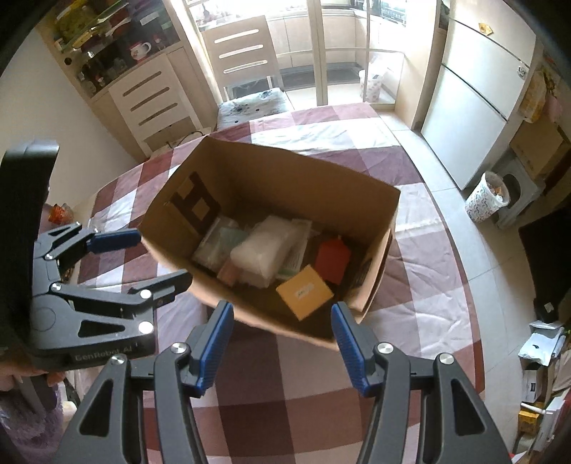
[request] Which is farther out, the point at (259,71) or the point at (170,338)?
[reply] the point at (259,71)
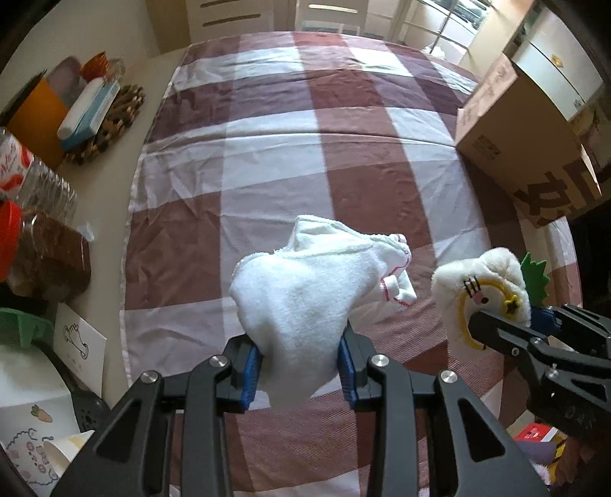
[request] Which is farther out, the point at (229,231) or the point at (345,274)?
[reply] the point at (229,231)
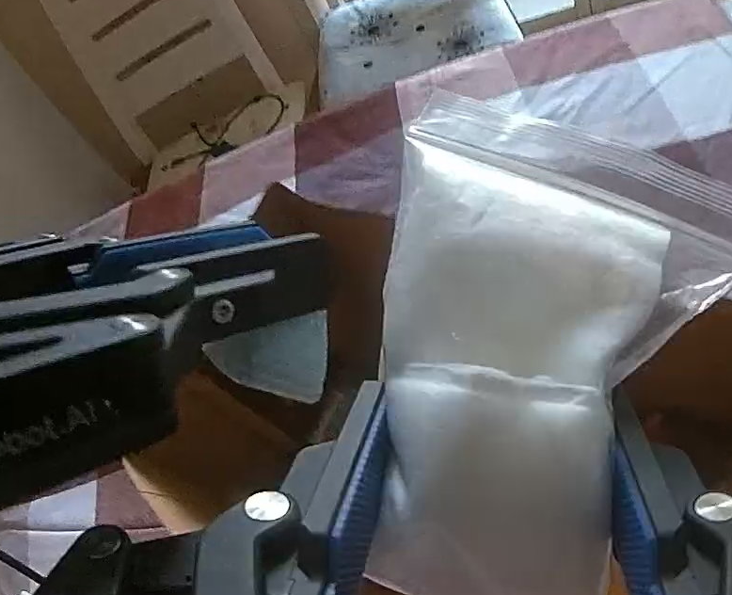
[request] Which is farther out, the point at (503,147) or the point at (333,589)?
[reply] the point at (503,147)
